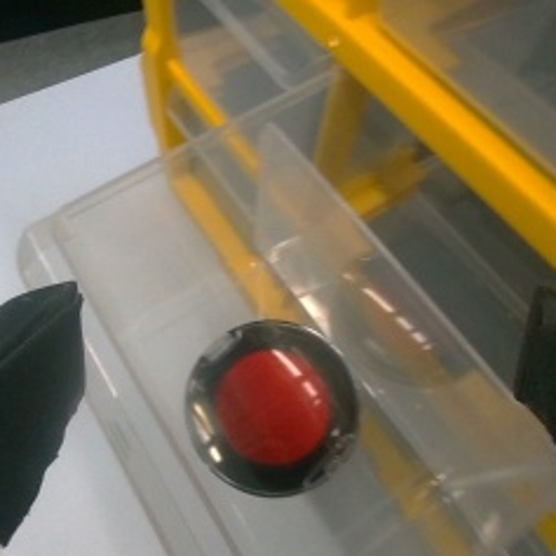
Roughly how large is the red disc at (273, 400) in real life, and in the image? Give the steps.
True size ≈ 3.9 cm
Opposite edges: (273, 350), (273, 463)
Size in pixels = 463 - 350 = 113 px
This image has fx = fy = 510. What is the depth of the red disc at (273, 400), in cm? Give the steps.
Depth = focal length · true size / size in pixels = 510 · 3.9 / 113 = 17.6 cm
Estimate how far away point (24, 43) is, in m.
1.283
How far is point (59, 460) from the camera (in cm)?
28.6
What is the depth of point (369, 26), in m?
0.140
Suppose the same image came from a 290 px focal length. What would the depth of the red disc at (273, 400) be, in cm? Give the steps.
Depth = focal length · true size / size in pixels = 290 · 3.9 / 113 = 10.0 cm
